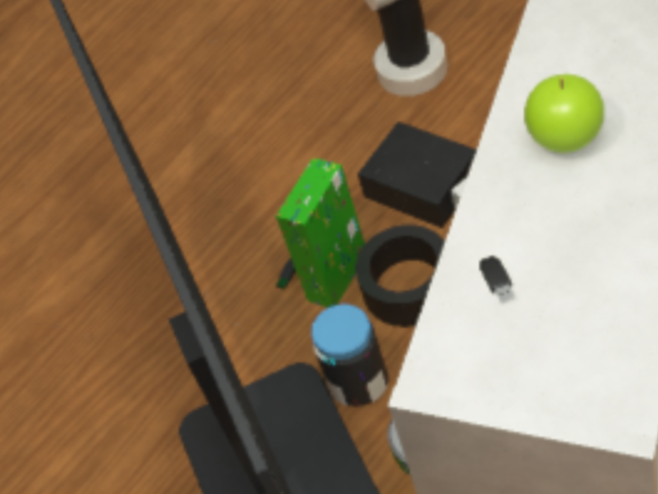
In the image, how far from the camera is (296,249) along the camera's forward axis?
4.661 ft

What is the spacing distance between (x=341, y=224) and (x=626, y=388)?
1.911 ft

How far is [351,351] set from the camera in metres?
1.33

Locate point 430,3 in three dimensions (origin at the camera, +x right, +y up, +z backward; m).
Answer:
(0.136, 0.327, -1.765)

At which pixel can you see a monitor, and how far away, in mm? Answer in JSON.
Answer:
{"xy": [281, 408], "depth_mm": 1419}

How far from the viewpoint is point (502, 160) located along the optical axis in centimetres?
105.6

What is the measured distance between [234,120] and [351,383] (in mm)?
485

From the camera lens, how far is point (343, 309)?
1.36m

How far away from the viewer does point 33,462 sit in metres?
1.45

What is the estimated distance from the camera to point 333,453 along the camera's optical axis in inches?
54.06

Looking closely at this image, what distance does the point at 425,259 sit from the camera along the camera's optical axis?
59.19 inches

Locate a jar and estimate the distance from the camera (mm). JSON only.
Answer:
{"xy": [348, 356], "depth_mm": 1332}

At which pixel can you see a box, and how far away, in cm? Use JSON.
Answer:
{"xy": [321, 232], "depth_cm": 140.8}

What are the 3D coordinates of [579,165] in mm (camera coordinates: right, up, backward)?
(197, 64, -1038)

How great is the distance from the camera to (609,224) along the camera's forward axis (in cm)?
99.8
